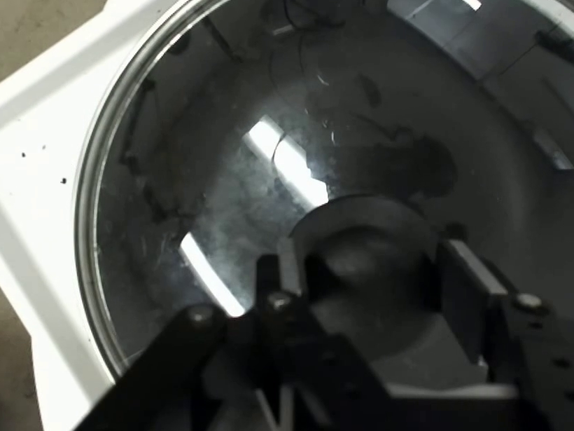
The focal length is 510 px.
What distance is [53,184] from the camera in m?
0.36

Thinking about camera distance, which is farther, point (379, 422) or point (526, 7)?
point (526, 7)

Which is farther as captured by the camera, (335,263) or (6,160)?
(6,160)

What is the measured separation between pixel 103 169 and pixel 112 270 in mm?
46

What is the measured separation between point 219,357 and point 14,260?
1.018 feet

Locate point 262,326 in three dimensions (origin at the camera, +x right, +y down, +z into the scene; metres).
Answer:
(-0.006, 0.026, 0.120)

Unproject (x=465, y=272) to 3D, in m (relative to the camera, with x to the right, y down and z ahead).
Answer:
(0.051, 0.016, 0.148)

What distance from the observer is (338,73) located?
0.783 ft

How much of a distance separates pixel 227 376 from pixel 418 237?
8.9cm

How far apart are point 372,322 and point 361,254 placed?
2.2 centimetres

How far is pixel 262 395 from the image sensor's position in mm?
121

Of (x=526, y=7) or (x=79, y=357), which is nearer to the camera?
(x=526, y=7)

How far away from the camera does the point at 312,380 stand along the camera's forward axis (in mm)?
92

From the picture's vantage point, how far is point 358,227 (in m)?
0.18

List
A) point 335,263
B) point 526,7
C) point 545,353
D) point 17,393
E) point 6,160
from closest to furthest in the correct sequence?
point 545,353 → point 335,263 → point 526,7 → point 6,160 → point 17,393

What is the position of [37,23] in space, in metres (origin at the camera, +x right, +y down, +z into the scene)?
(-0.508, -0.391, 1.032)

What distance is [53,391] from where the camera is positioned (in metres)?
0.40

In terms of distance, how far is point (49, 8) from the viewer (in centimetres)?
102.6

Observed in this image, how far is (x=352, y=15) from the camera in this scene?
232 mm

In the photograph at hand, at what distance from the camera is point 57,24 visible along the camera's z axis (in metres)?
1.03

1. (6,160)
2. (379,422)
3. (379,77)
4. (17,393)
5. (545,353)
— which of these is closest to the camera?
(379,422)

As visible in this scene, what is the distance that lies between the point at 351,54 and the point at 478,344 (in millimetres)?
147

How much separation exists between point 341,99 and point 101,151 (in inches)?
4.38
